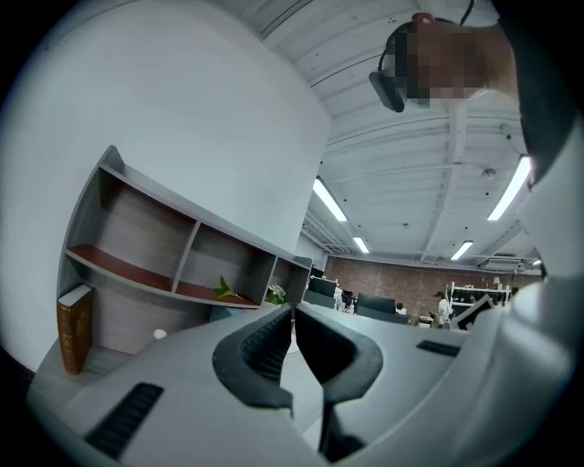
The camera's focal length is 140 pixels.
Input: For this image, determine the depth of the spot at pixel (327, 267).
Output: approx. 5.546 m
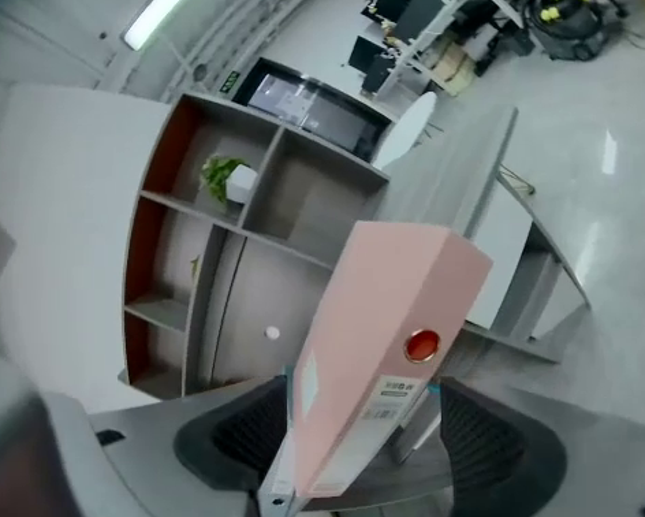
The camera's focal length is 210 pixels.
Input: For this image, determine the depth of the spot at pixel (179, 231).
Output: approx. 0.576 m
